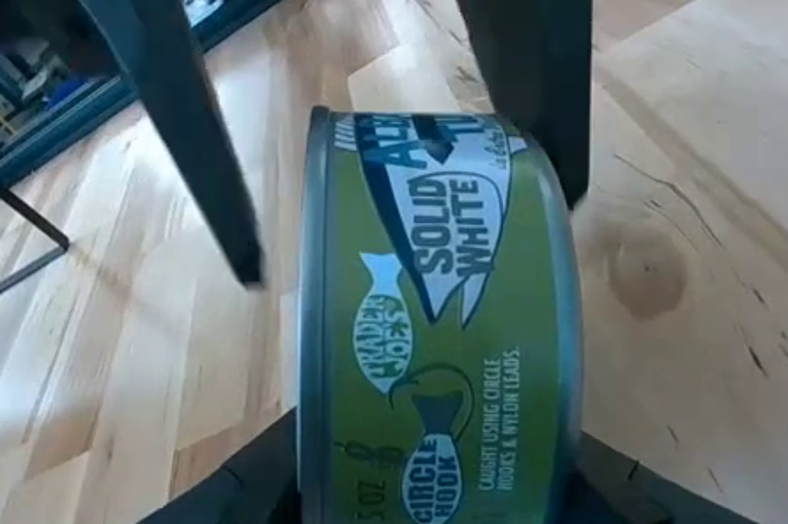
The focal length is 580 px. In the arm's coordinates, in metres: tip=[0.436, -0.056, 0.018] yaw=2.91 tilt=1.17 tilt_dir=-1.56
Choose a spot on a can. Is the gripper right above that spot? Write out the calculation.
Can: pixel (441, 305)
Where the gripper would land: (479, 491)
Error right in the image ≈ 0.021 m (measured in the arm's xy plane; from this camera angle, the point appears left of the landing spot)
Error up in the image ≈ -0.012 m (measured in the arm's xy plane; from this camera angle, the point appears above the landing spot)
Image right, in the arm's axes = (cos(yaw), sin(yaw)) = (cos(2.91), sin(2.91)) = (-0.973, 0.230)
Image up, in the arm's axes = (-sin(yaw), cos(yaw)) = (-0.230, -0.973)
Move = error right × image right + error up × image up = 0.021 × (-0.973, 0.230) + (-0.012) × (-0.230, -0.973) = (-0.018, 0.017) m
Goal = tip + move = (0.436, -0.056) + (-0.018, 0.017) = (0.418, -0.039) m
Distance to move = √((-0.018)² + 0.017²) = 0.025 m
Lined up (within 0.02 m)? 0.025 ≥ 0.02, so no
